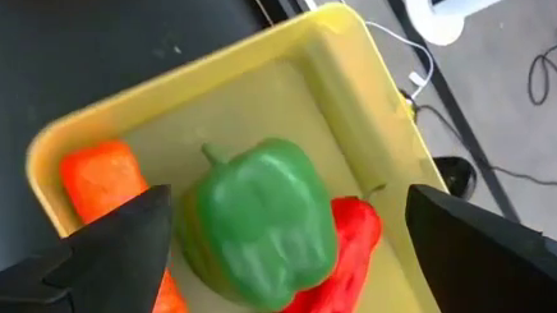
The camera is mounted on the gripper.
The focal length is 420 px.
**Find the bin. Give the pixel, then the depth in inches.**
(x=367, y=50), 9.4 inches

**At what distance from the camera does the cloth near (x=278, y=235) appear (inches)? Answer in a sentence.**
This photo doesn't show any cloth.

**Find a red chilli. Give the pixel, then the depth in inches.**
(x=335, y=295), 9.7 inches

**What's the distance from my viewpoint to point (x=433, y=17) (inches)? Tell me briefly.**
61.4 inches.

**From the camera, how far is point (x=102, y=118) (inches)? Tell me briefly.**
Roughly 7.0 inches.

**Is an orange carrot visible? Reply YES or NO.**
YES

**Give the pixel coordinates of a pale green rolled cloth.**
I can't tell, because I don't see any pale green rolled cloth.

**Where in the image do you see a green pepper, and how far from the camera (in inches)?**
(x=257, y=222), 7.5 inches

